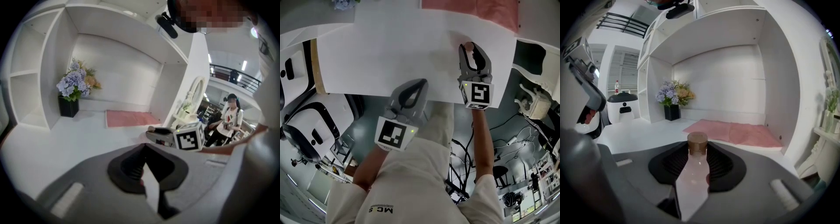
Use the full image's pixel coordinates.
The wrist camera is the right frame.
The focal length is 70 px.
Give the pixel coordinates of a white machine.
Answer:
[623, 109]

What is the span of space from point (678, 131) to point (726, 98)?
328 millimetres

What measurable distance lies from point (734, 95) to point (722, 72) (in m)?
0.16

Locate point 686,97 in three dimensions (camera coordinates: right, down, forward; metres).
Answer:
(-0.092, -0.095, 0.464)

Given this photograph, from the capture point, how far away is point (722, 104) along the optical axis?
398 millimetres

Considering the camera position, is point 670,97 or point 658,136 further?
point 670,97

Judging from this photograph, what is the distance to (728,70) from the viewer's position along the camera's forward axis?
0.35 meters

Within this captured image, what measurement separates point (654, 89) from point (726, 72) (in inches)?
19.68

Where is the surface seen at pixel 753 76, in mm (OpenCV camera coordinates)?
(303, -187, 286)

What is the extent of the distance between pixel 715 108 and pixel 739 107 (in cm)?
14.8

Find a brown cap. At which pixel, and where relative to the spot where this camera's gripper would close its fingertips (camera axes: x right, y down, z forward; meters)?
(698,140), offset (0.006, -0.009, -0.017)

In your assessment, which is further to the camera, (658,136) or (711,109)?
(711,109)

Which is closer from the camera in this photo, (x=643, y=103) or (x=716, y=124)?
(x=716, y=124)

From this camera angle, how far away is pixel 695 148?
0.09 m

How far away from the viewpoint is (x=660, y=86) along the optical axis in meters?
0.46

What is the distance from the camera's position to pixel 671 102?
1.310 feet

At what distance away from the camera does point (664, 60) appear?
43.7cm

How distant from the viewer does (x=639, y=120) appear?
460 mm

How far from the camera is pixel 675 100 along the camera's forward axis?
0.38 metres
